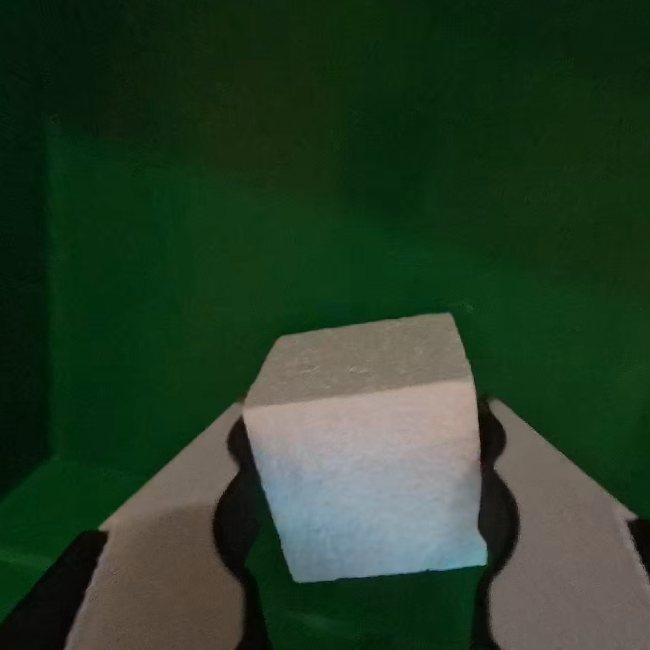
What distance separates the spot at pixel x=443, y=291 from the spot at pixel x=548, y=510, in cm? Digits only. 10.6
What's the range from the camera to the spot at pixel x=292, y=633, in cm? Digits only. 16.0
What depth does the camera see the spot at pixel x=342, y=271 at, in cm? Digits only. 18.8
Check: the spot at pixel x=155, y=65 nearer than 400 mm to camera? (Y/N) Y.
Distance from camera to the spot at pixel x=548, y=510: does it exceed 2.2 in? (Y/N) Y.
